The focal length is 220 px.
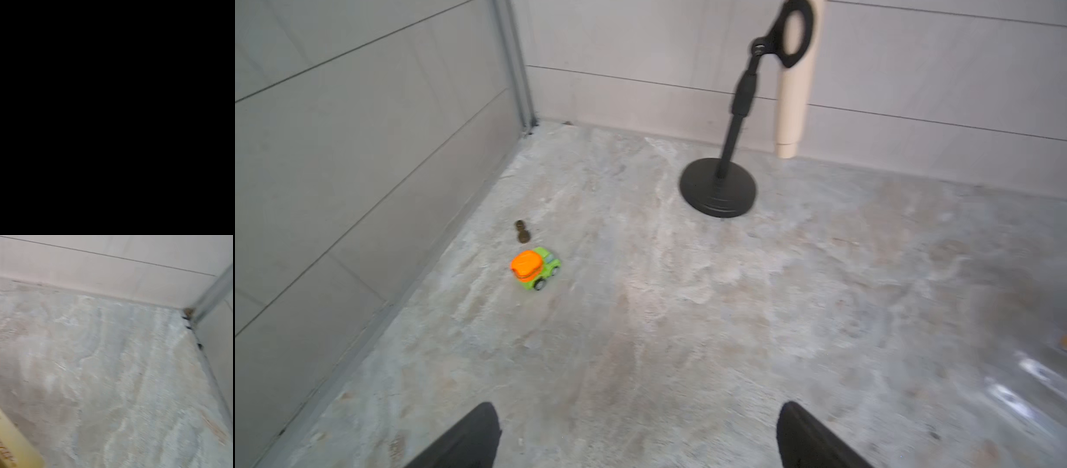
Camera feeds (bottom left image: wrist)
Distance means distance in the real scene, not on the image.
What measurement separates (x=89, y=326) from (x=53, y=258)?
6.49 inches

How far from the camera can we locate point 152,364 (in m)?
0.471

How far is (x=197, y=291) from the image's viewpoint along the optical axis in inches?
24.68

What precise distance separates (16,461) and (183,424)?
300 millimetres

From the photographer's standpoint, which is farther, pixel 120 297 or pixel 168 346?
pixel 120 297

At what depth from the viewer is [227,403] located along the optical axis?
544mm

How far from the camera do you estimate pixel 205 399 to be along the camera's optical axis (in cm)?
47.0

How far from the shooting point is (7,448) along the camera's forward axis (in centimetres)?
17.9

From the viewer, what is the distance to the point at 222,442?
0.426 metres

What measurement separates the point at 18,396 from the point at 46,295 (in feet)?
0.805

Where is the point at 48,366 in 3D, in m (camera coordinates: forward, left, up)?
(0.368, 0.113, -0.024)

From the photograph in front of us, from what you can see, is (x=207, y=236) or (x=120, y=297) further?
(x=120, y=297)

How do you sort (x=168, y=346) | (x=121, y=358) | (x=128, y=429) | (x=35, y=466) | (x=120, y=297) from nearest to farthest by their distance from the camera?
(x=35, y=466)
(x=128, y=429)
(x=121, y=358)
(x=168, y=346)
(x=120, y=297)

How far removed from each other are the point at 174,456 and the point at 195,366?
192 mm

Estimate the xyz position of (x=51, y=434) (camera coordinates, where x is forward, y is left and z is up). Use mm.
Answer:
(302, 89, -112)

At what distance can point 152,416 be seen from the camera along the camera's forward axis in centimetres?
39.8

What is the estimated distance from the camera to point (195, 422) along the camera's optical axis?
0.428m

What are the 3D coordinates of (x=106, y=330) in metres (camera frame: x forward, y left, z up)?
(0.479, 0.023, 0.038)

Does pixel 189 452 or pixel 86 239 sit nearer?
pixel 189 452

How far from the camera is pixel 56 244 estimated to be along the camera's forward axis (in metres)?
0.465

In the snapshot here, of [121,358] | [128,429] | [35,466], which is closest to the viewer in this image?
[35,466]

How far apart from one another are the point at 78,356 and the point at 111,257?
0.228 metres

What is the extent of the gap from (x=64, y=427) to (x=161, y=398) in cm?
18.3
